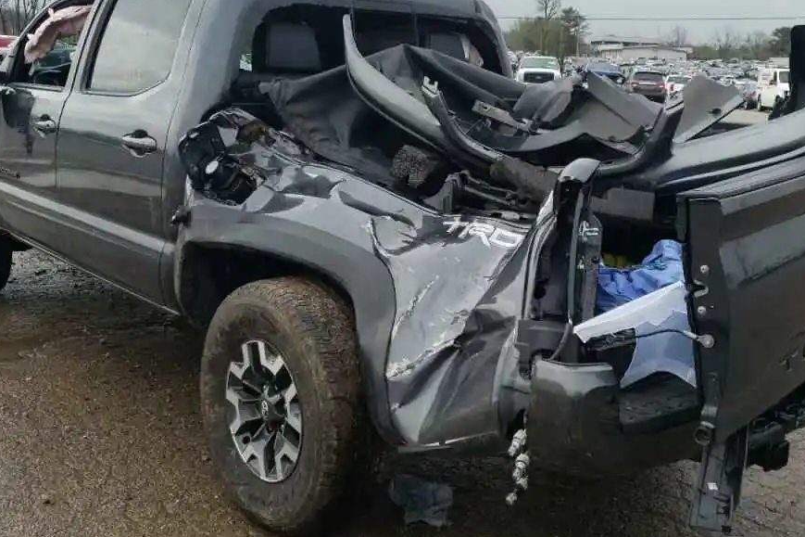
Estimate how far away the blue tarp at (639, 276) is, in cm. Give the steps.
Opposite edges: (596, 289), (682, 256)
Real span ≈ 26.6 cm
Apparent span = sqrt((682 - 596)^2 + (289 - 256)^2) = 92 px
Focal length ≈ 910 px
Distance from the camera = focal length * real span / apparent span = 910 * 26.6 / 92 = 263.1 cm
